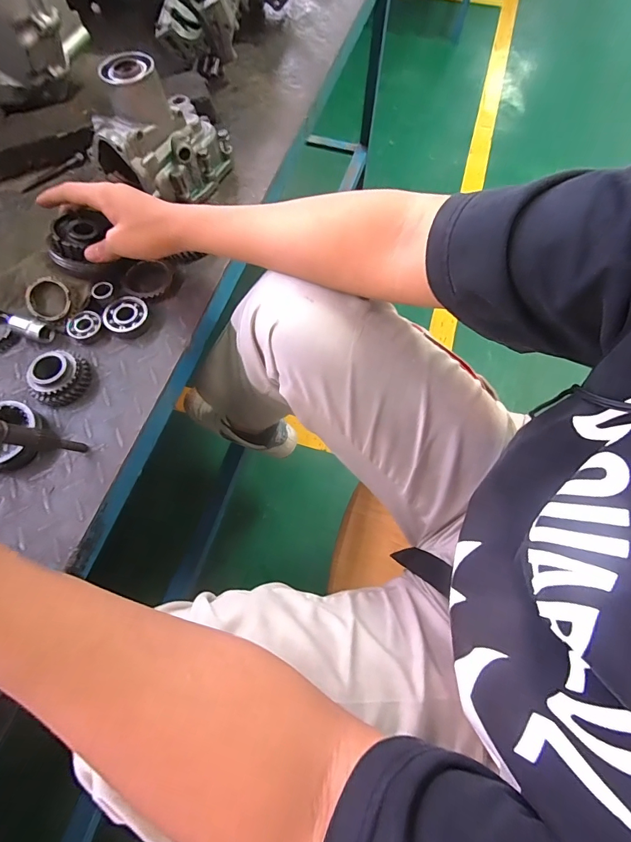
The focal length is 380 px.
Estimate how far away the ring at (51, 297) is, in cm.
45.1
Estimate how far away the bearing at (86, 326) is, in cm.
45.3
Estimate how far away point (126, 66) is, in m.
0.44
